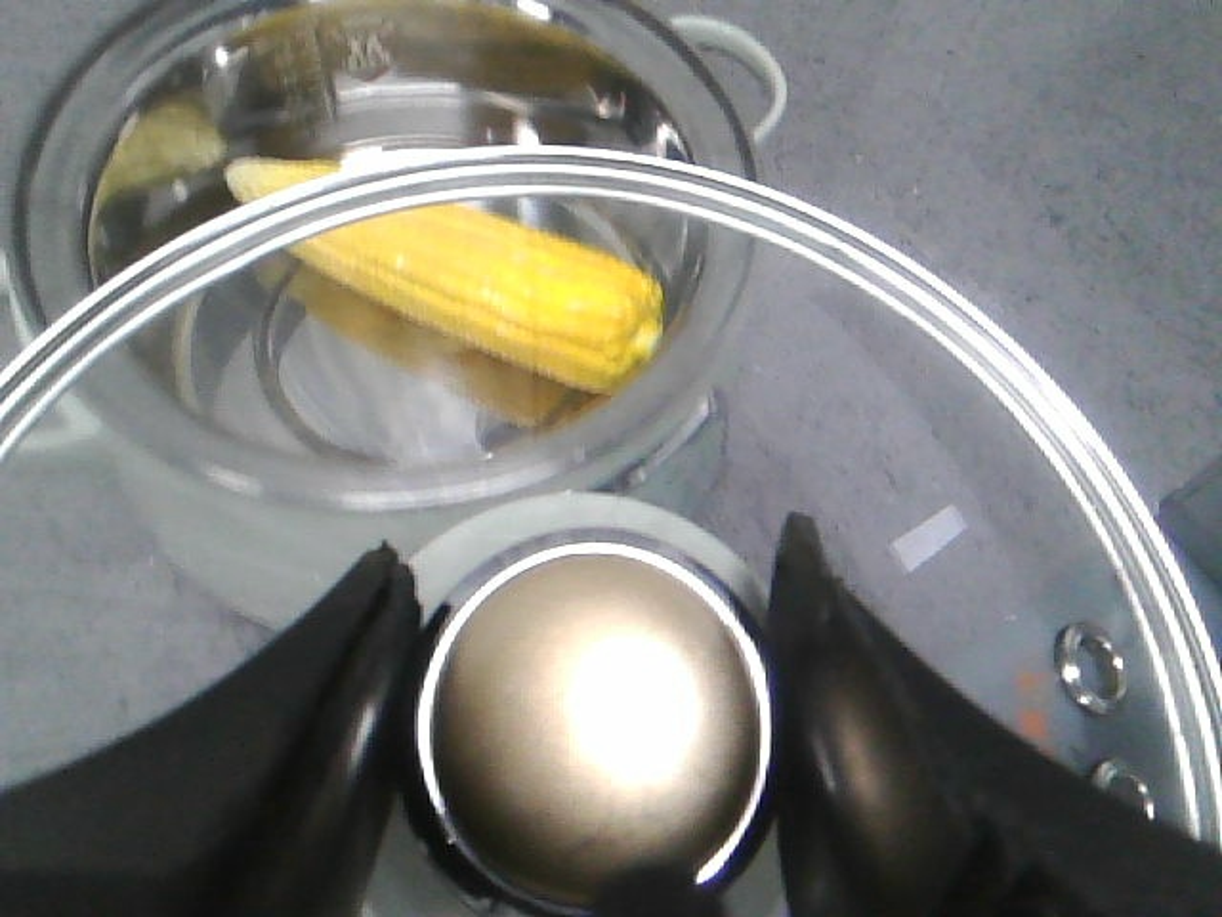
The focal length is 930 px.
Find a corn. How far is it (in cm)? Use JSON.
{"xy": [548, 304], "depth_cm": 33.8}
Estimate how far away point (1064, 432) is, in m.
0.18
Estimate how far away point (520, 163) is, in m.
0.19
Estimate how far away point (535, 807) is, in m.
0.10
